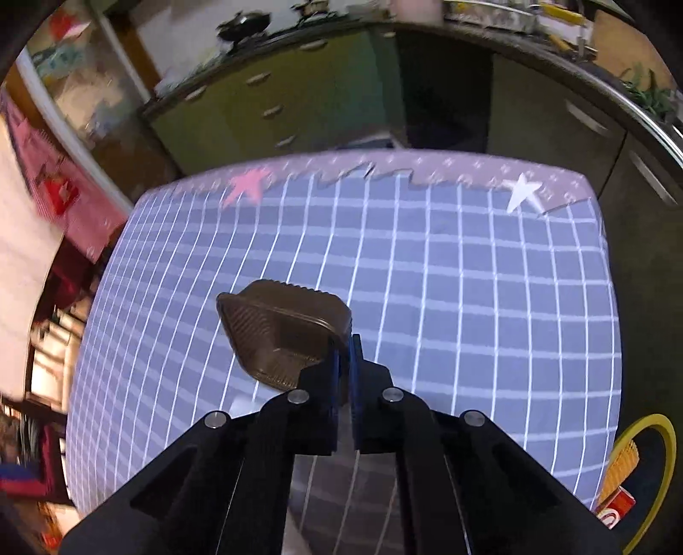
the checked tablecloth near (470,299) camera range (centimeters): 15.5
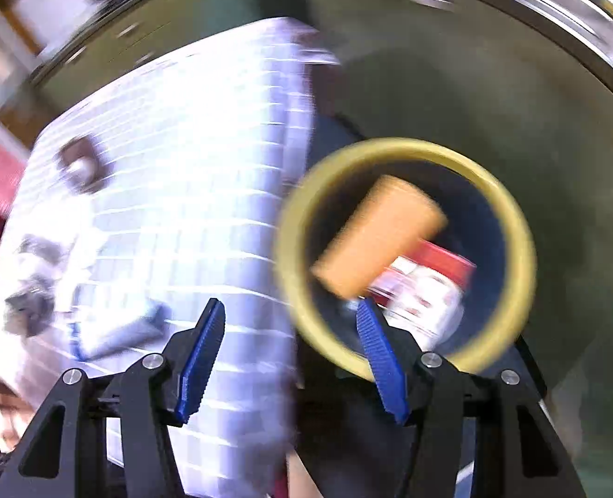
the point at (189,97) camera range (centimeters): 30.9
